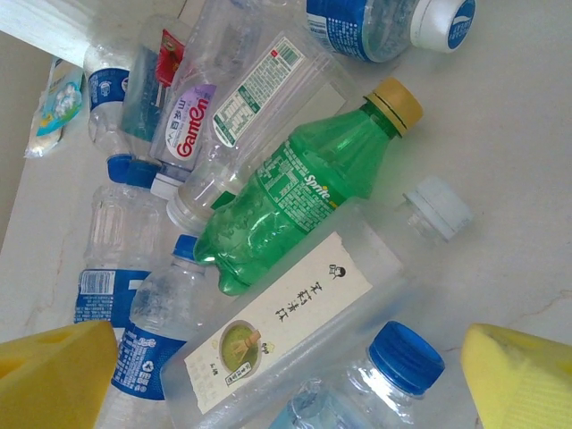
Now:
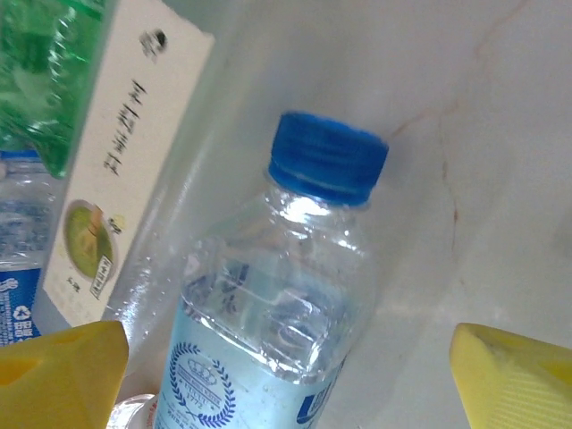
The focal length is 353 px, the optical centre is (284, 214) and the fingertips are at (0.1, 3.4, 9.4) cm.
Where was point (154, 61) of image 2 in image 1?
[333, 278]
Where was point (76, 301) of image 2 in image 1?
[209, 380]
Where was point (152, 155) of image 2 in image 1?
[310, 322]
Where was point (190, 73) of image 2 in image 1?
[352, 295]
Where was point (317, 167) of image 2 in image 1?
[400, 365]
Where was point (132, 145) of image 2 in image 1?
[300, 311]
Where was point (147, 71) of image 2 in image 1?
[327, 281]
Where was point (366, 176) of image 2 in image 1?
[427, 381]
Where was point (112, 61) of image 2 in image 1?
[307, 265]
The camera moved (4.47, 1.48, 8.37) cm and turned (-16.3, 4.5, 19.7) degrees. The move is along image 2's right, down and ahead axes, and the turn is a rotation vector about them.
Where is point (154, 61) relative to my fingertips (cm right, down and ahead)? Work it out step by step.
Match in image 1: (333, 278)
Lens distortion: small
Without the rotation = (333, 278) rotated by (16.3, -4.5, -19.7) degrees = (307, 163)
Disparity in x = 307 − 154 = 153 px
Pixels from centre = 307 − 284 = 23 px
Depth = (focal length × move right − pixels from centre × move ahead) ÷ disparity = (353 × 4.47 − 23 × 8.37) ÷ 153 = (1577.91 − 192.51) ÷ 153 = 1385.4 ÷ 153 = 9.1 cm
Right of the camera = (x − centre x) × depth ÷ focal length = (154 − 284) × 9.1 ÷ 353 = -3.4 cm
Down from the camera = (y − centre y) × depth ÷ focal length = (61 − 214) × 9.1 ÷ 353 = -3.9 cm
From the fingertips = (right, down, depth) − fingertips = (-3.4, -3.9, 9.1) − (0.1, 3.4, 9.4) = (-3.5, -7.3, -0.3) cm
Between the fingers? no
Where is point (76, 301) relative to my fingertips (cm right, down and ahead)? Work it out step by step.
Match in image 1: (209, 380)
Lens distortion: small
Without the rotation = (209, 380) rotated by (16.3, -4.5, -19.7) degrees = (228, 291)
Disparity in x = 228 − 76 = 152 px
Pixels from centre = 228 − 284 = -56 px
Depth = (focal length × move right − pixels from centre × move ahead) ÷ disparity = (353 × 4.47 − (-56) × 8.37) ÷ 152 = (1577.91 − (-468.72)) ÷ 152 = 2046.63 ÷ 152 = 13.5 cm
Right of the camera ≈ -8.1 cm
Down from the camera ≈ 3.4 cm
From the fingertips = (right, down, depth) − fingertips = (-8.1, 3.4, 13.5) − (0.1, 3.4, 9.4) = (-8.2, 0.0, 4.1) cm
Between the fingers? no
